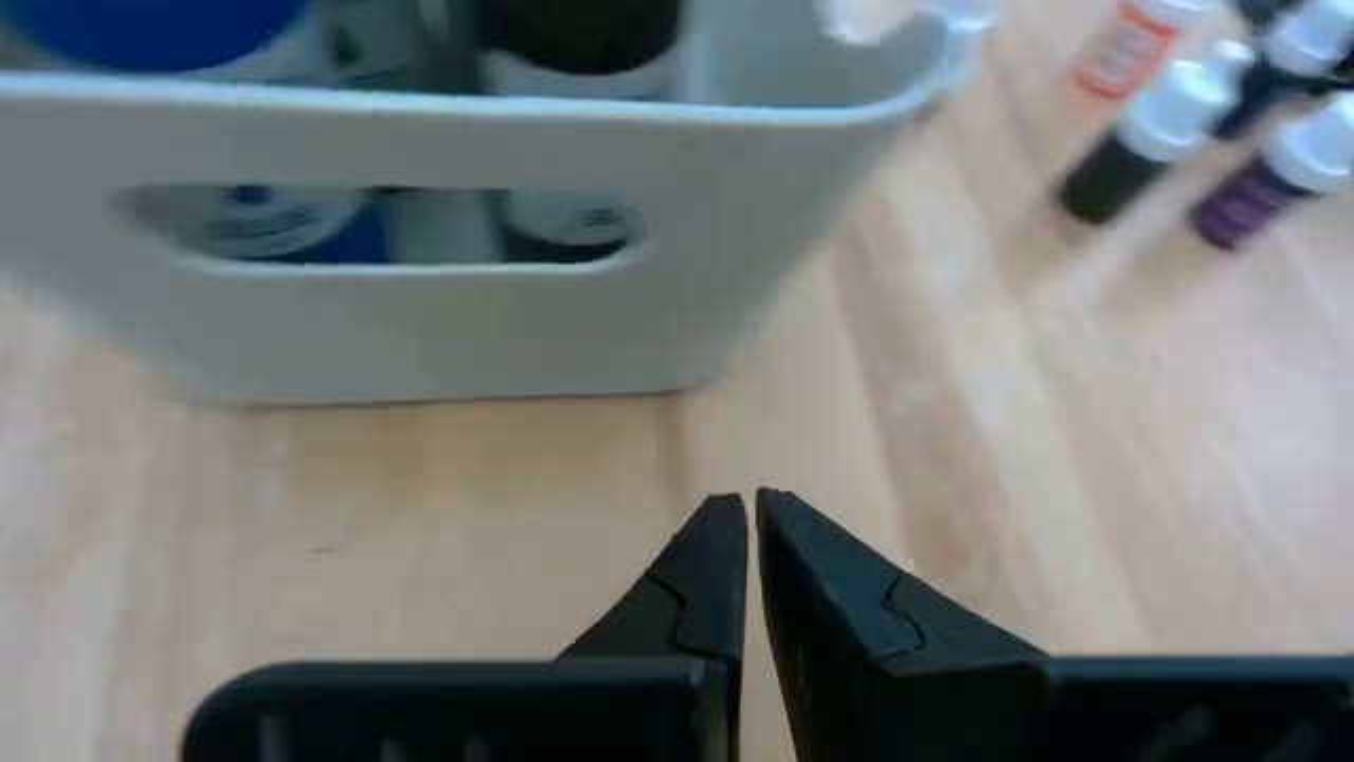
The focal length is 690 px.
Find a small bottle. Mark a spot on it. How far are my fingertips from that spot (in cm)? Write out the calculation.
Where the fingertips would meet: at (746, 507), depth ≈ 11.0 cm
Small bottle: at (1173, 113), depth ≈ 15.9 cm
Forward = object depth − fingertip depth = 15.9 − 11.0 = 4.9 cm
Right of the fingertips ≈ 10.5 cm
Down from the fingertips ≈ -8.4 cm
Straight-line distance = √(forward² + right² + down²) = √(4.9² + 10.5² + (-8.4)²) = 14.3 cm
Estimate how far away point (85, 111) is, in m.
0.06
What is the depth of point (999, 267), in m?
0.18
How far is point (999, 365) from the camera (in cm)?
16.4
